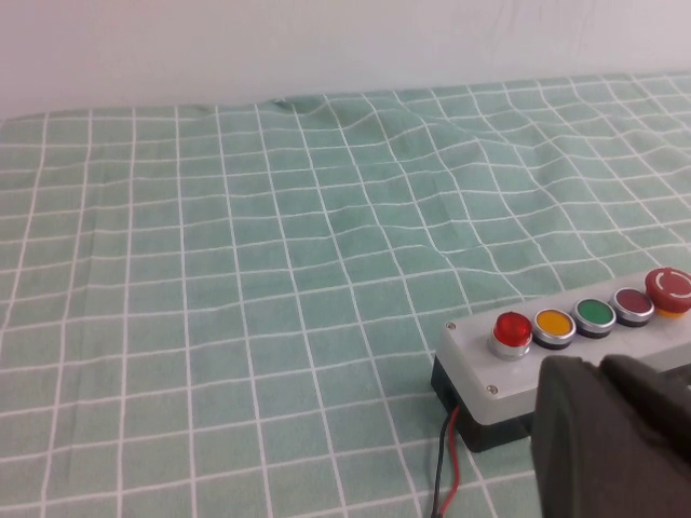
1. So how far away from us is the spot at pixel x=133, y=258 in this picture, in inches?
23.8
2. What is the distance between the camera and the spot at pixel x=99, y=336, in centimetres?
53.6
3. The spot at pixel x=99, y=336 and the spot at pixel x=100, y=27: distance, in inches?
14.8
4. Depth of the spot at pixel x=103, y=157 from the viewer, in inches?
28.6
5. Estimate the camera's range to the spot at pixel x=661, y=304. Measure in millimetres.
467
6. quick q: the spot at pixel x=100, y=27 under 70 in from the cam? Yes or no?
Yes.
